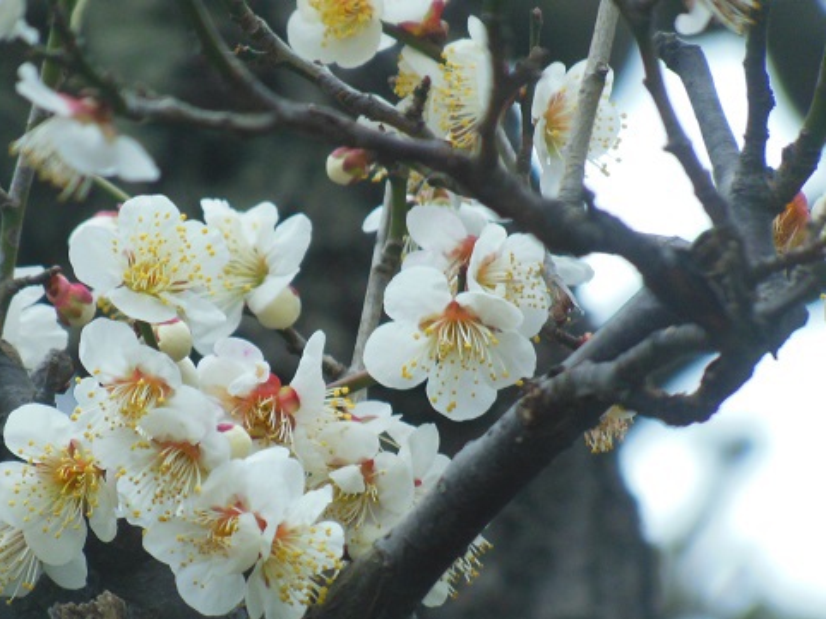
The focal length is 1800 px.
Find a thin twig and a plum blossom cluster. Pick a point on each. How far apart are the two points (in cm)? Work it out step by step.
Thin twig: at (383, 263), depth: about 29.1 cm
Plum blossom cluster: at (196, 427), depth: about 25.7 cm
Difference across the image: about 3.9 cm
Depth difference = 29.1 - 25.7 = 3.4 cm
Total distance = sqrt(difference across the image^2 + depth difference^2) = sqrt(3.9^2 + 3.4^2) = 5.2 cm
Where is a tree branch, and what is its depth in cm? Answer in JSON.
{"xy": [703, 103], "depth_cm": 28.8}
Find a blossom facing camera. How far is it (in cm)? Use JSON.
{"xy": [448, 343], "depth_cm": 27.7}
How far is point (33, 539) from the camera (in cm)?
27.4
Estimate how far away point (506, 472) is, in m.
0.237
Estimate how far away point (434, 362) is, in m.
0.278
